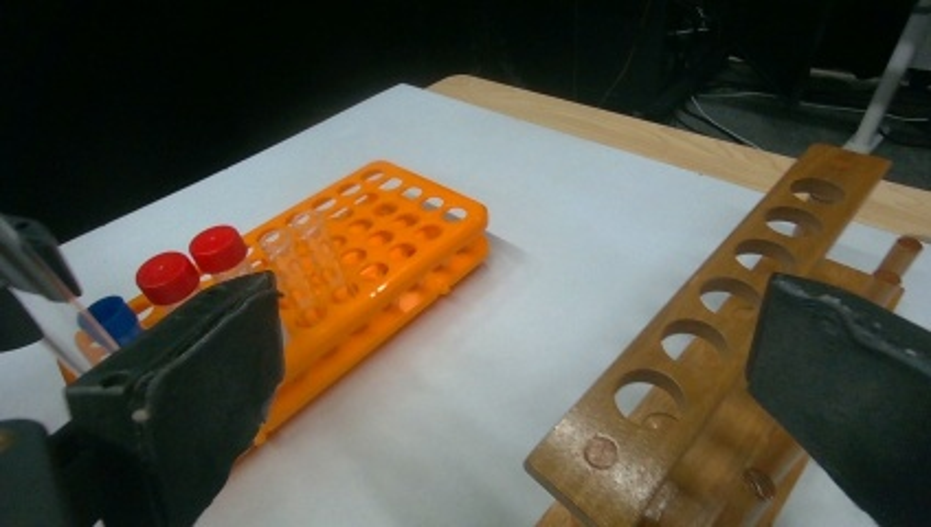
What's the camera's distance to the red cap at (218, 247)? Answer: About 20 cm
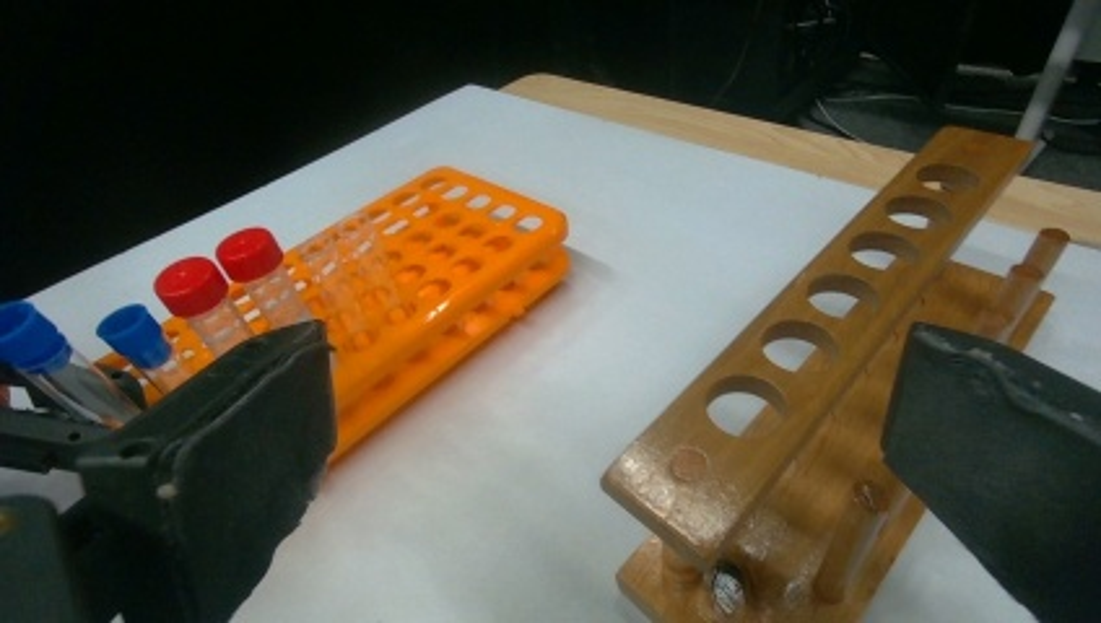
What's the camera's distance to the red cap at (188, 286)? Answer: About 19 cm
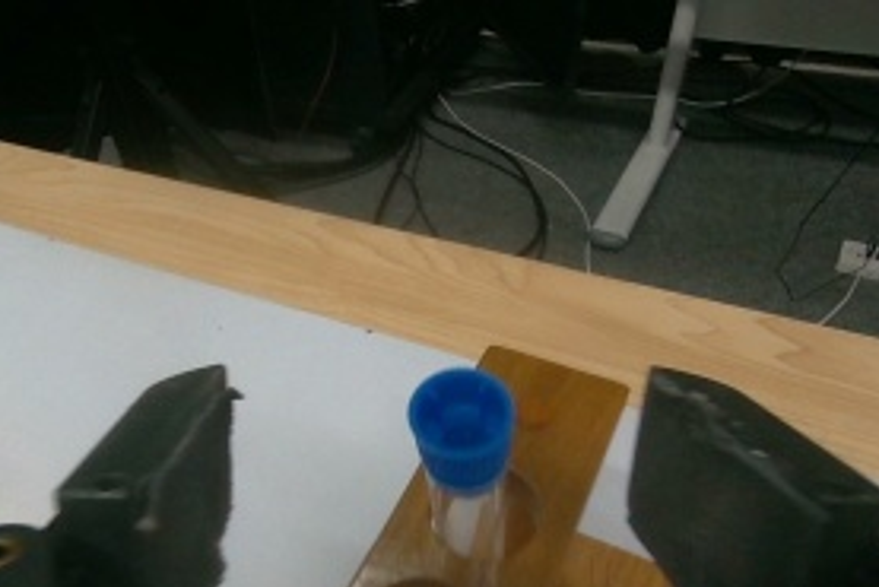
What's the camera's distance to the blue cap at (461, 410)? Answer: About 11 cm
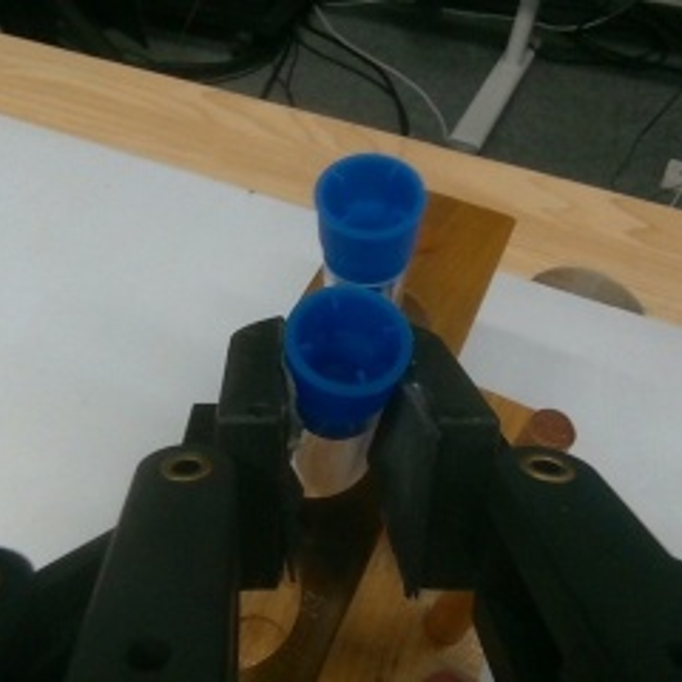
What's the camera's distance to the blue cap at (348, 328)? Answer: About 7 cm
